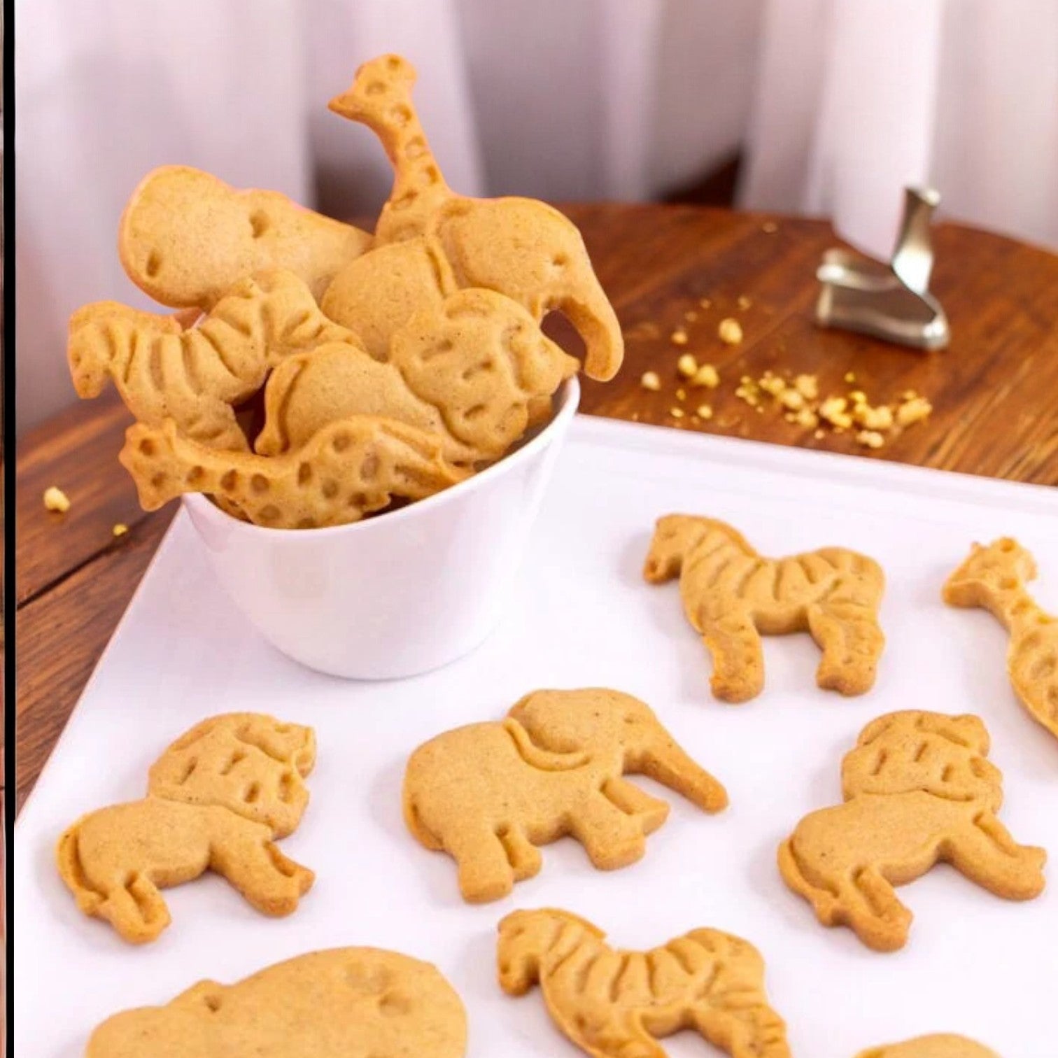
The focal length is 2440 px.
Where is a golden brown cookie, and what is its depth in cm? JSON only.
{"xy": [297, 476], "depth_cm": 49.5}
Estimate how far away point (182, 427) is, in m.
0.502
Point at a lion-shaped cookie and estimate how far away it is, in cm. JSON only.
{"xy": [908, 826], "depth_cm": 48.6}
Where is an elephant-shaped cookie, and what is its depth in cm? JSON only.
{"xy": [546, 787], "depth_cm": 49.4}
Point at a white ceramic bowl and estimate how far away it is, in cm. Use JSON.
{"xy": [390, 568], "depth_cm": 51.0}
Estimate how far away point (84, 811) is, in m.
0.502
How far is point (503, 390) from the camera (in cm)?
50.5
